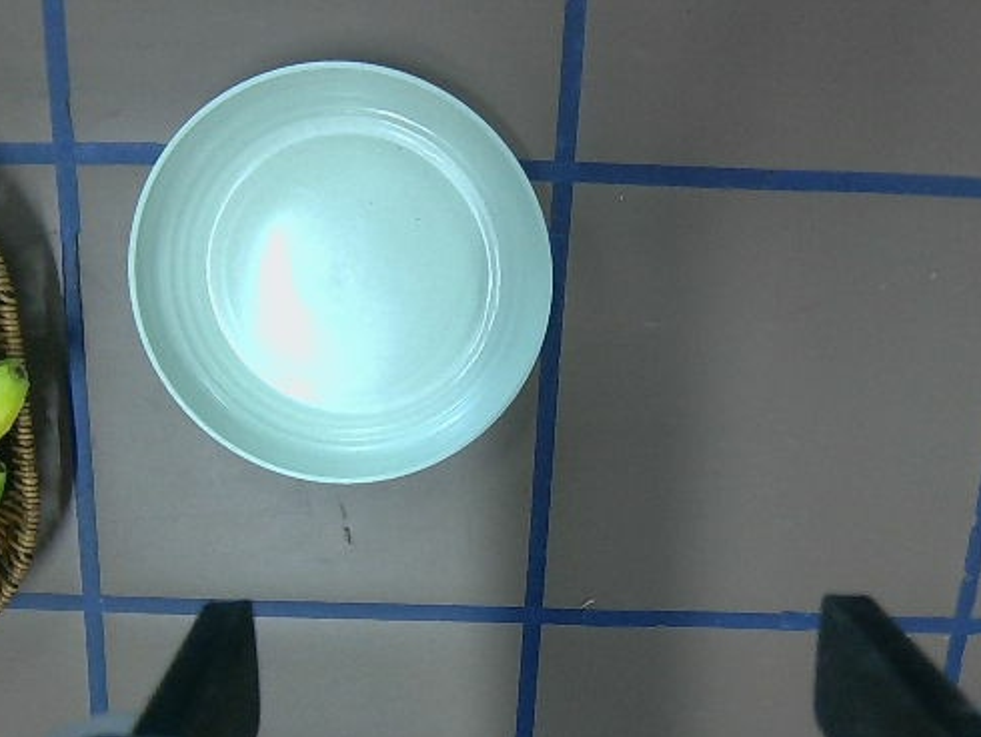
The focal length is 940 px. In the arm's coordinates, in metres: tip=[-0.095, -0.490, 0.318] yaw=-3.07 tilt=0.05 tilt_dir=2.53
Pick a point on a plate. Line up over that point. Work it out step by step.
Plate: at (339, 255)
Where the gripper would land: (482, 323)
Gap right in the image ≈ -0.069 m
Gap up in the image ≈ 0.035 m
Image right, in the arm's axes = (cos(yaw), sin(yaw)) = (cos(-3.07), sin(-3.07)) = (-0.997, -0.072)
Image up, in the arm's axes = (-sin(yaw), cos(yaw)) = (0.072, -0.997)
Move = gap right · image right + gap up · image up = -0.069 · (-0.997, -0.072) + 0.035 · (0.072, -0.997) = (0.071, -0.030) m
Goal = tip + move = (-0.095, -0.490) + (0.071, -0.030) = (-0.024, -0.520) m
Length of the move = √(0.071² + (-0.030)²) = 0.077 m
Lined up already (within 0.02 m)? 0.077 ≥ 0.02, so no
